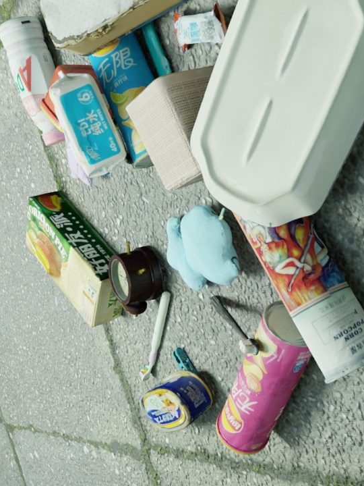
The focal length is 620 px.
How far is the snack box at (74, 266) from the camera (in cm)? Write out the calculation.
Opposite edges: (29, 197), (121, 314)
Actual size across the view ≈ 25.5 cm
Apparent size = √((121 − 29)² + (314 − 197)²) = 149 px
Depth = focal length × actual size / apparent size = 620 × 25.5 / 149 = 106.1 cm
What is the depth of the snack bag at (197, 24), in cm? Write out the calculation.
Opposite edges: (175, 33), (225, 21)
Actual size across the view ≈ 5.8 cm
Apparent size = √((225 − 175)² + (33 − 21)²) = 51 px
Depth = focal length × actual size / apparent size = 620 × 5.8 / 51 = 70.5 cm
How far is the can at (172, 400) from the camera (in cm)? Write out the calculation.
Opposite edges: (151, 421), (203, 380)
Actual size across the view ≈ 10.0 cm
Apparent size = √((203 − 151)² + (421 − 380)²) = 66 px
Depth = focal length × actual size / apparent size = 620 × 10.0 / 66 = 93.9 cm
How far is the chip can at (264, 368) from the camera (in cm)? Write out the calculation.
Opposite edges: (292, 318), (226, 447)
Actual size across the view ≈ 17.2 cm
Apparent size = √((292 − 226)² + (447 − 318)²) = 145 px
Depth = focal length × actual size / apparent size = 620 × 17.2 / 145 = 73.5 cm
